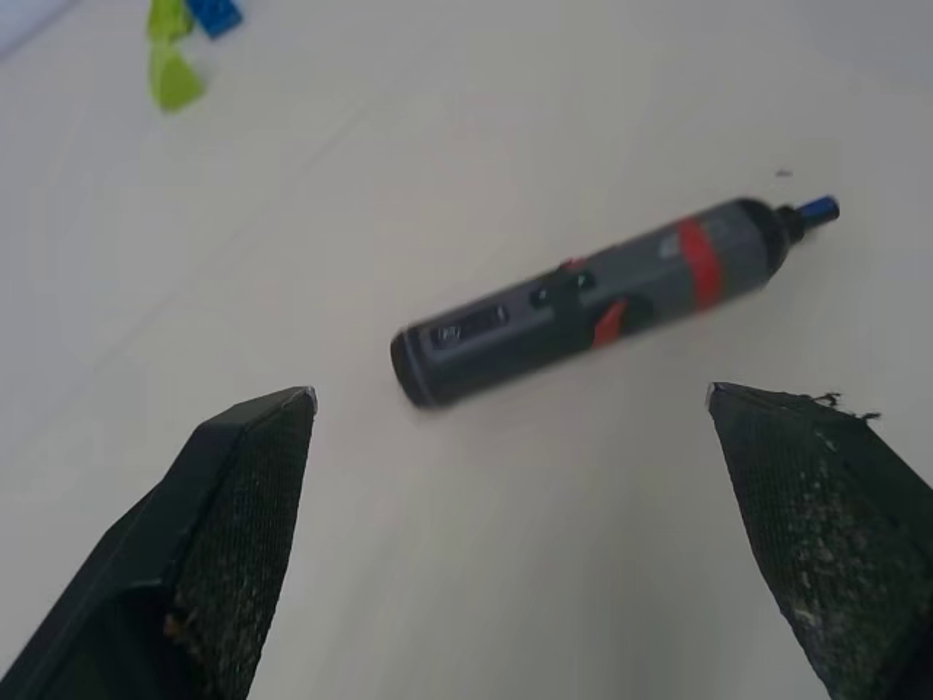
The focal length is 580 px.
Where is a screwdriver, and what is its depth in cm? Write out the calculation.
Location: (599, 298)
Endpoints: (397, 376), (839, 209)
Size in the image = sqrt((839 - 397)^2 + (376 - 209)^2) = 472 px
Physical size: about 17.1 cm
Depth = focal length * physical size / size in the image = 580 * 17.1 / 472 = 21.0 cm
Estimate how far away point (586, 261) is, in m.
0.209
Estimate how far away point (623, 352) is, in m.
0.223
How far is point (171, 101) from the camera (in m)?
0.388
